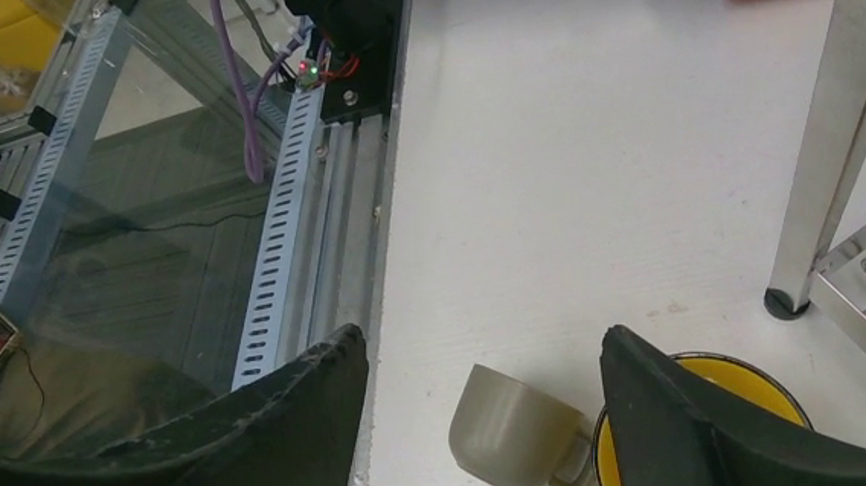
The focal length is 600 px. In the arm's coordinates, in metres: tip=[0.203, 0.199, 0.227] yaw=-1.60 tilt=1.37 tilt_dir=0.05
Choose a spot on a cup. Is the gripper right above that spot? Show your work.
Cup: pixel (516, 436)
Where the gripper would land: (625, 468)
Gap right in the picture ≈ -0.046 m
Gap up in the picture ≈ 0.011 m
Picture right, in the arm's axes = (cos(yaw), sin(yaw)) = (cos(-1.60), sin(-1.60)) = (-0.029, -1.000)
Picture up, in the arm's axes = (-sin(yaw), cos(yaw)) = (1.000, -0.029)
Move = gap right × picture right + gap up × picture up = -0.046 × (-0.029, -1.000) + 0.011 × (1.000, -0.029) = (0.012, 0.046) m
Target = tip + move = (0.203, 0.199) + (0.012, 0.046) = (0.215, 0.245) m
Distance to move = √(0.012² + 0.046²) = 0.048 m
Lined up (within 0.02 m)? 0.048 ≥ 0.02, so no
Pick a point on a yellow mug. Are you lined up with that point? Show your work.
Yellow mug: pixel (734, 375)
Where the gripper would land: (625, 468)
Gap right in the picture ≈ 0.061 m
Gap up in the picture ≈ 0.023 m
Picture right, in the arm's axes = (cos(yaw), sin(yaw)) = (cos(-1.60), sin(-1.60)) = (-0.029, -1.000)
Picture up, in the arm's axes = (-sin(yaw), cos(yaw)) = (1.000, -0.029)
Move = gap right × picture right + gap up × picture up = 0.061 × (-0.029, -1.000) + 0.023 × (1.000, -0.029) = (0.021, -0.062) m
Target = tip + move = (0.203, 0.199) + (0.021, -0.062) = (0.224, 0.137) m
Distance to move = √(0.021² + (-0.062)²) = 0.065 m
Lined up (within 0.02 m)? 0.065 ≥ 0.02, so no
